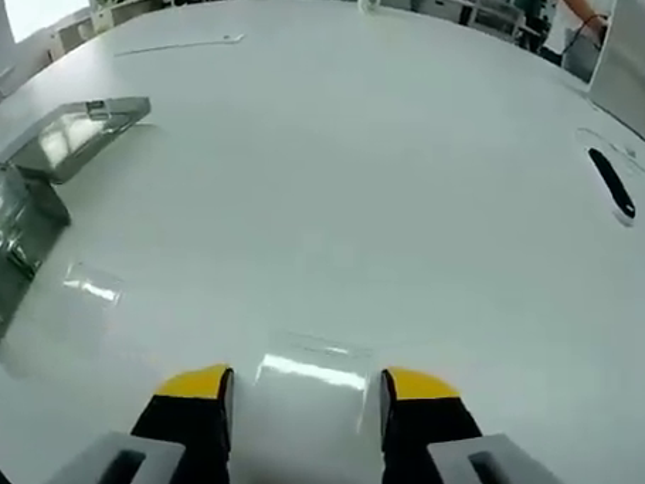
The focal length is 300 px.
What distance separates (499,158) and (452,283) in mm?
154

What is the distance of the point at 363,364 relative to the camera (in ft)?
0.414

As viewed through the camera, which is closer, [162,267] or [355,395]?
[355,395]

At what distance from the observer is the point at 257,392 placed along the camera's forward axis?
0.379 feet

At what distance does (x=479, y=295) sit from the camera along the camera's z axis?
14.9 centimetres

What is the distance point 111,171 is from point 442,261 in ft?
0.826

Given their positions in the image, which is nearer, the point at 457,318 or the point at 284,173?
the point at 457,318

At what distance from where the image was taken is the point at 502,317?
0.142 m

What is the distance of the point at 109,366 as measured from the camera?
11.1 cm

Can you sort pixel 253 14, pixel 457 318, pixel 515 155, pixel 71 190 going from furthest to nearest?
pixel 253 14 > pixel 515 155 > pixel 71 190 > pixel 457 318

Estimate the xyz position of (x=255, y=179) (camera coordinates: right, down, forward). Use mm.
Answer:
(-44, -41, 192)

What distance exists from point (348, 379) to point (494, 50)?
80.4cm

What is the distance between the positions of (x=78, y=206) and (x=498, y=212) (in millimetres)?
312

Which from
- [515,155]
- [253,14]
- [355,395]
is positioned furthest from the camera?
[253,14]

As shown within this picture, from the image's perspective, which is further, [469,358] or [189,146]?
[189,146]

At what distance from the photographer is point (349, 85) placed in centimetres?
28.8

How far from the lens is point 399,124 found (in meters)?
0.246

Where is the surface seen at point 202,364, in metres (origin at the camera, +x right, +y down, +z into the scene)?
(-0.054, 0.056, 0.120)

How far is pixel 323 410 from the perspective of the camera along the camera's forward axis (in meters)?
0.113

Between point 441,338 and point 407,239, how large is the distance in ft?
0.199

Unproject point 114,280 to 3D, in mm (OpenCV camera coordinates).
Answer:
(-118, 23, 139)

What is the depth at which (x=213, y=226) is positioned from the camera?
0.167 metres

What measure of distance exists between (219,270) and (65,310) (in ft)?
0.332
